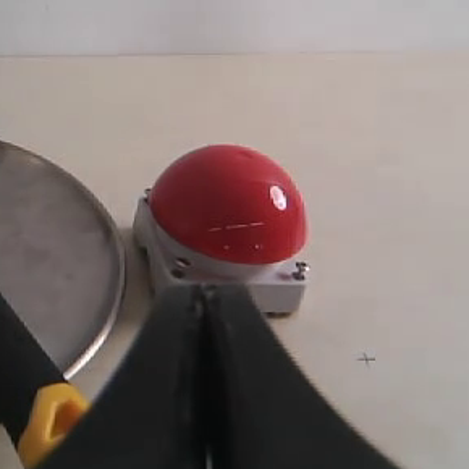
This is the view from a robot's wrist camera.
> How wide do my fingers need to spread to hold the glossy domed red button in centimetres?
Maybe 8.7 cm.
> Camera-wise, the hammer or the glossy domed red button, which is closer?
The hammer sits closer.
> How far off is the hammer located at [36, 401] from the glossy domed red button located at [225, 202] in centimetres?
Estimated: 16.5 cm.
